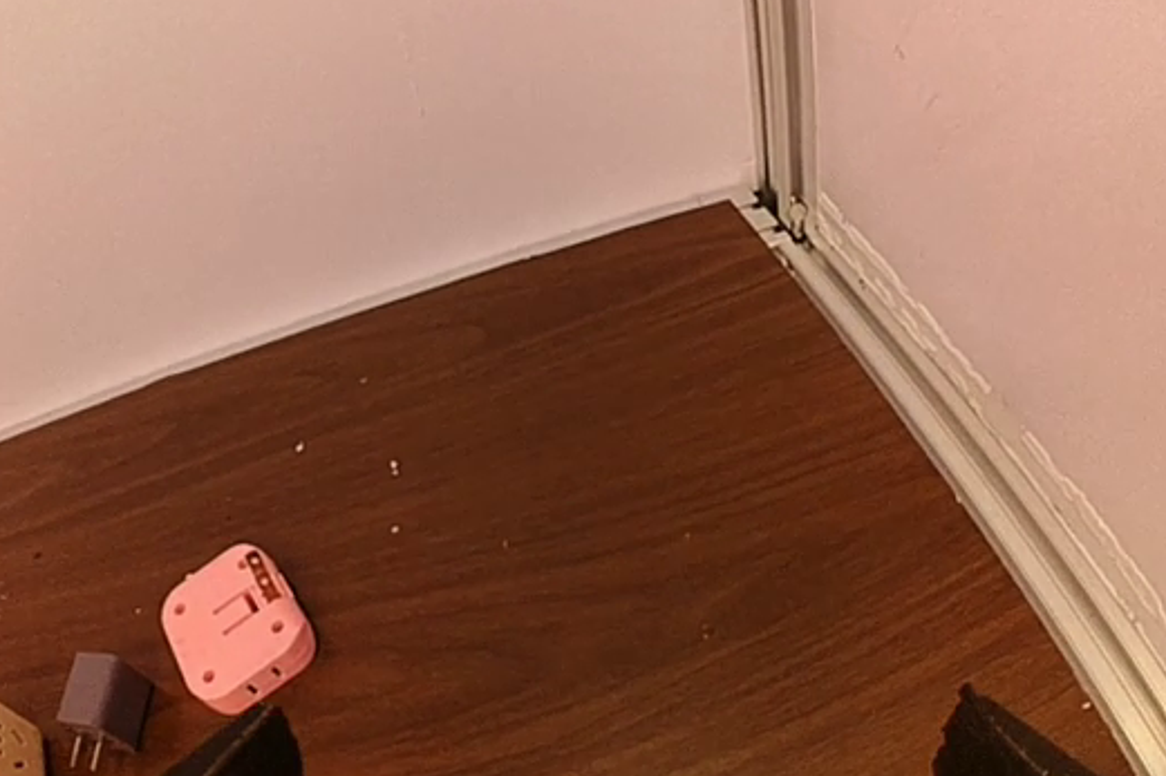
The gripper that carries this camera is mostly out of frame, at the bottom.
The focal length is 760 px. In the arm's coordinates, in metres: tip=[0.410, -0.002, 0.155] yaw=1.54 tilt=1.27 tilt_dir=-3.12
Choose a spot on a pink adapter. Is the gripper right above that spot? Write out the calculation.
Pink adapter: pixel (236, 627)
Going straight down, the gripper lands: below the picture
Error right in the picture ~ -0.175 m
Error up in the picture ~ 0.095 m
Picture right, in the arm's axes = (cos(yaw), sin(yaw)) = (cos(1.54), sin(1.54)) = (0.031, 1.000)
Picture up, in the arm's axes = (-sin(yaw), cos(yaw)) = (-1.000, 0.031)
Move = error right * picture right + error up * picture up = -0.175 * (0.031, 1.000) + 0.095 * (-1.000, 0.031) = (-0.100, -0.172) m
Goal = tip + move = (0.410, -0.002) + (-0.100, -0.172) = (0.310, -0.174) m
Distance to move = sqrt((-0.100)**2 + (-0.172)**2) = 0.199 m
Lined up (within 0.02 m)? 0.199 >= 0.02, so no
